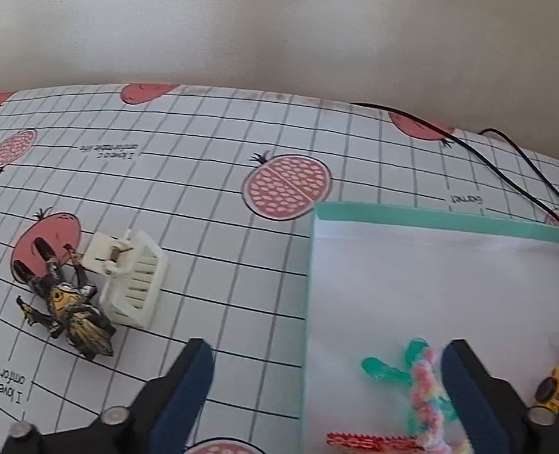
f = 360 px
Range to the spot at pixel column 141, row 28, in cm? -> 37.2 cm.
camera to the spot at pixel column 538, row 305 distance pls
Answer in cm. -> 19.6 cm.
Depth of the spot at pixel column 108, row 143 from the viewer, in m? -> 0.301 m.
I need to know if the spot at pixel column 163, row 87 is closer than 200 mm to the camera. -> No.
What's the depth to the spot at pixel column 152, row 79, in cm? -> 42.6 cm.
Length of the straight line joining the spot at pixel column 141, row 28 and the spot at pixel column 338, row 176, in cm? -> 32.2 cm.
